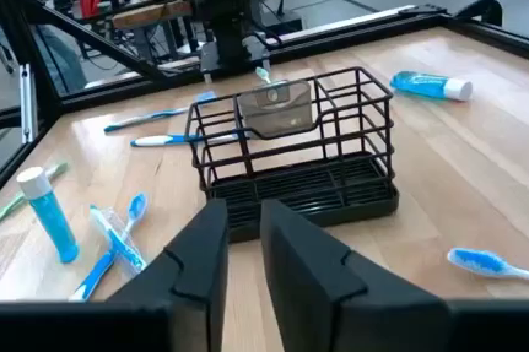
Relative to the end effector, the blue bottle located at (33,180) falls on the left.
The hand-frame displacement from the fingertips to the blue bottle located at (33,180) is 5.5 inches left, 2.7 inches down and 6.6 inches forward.
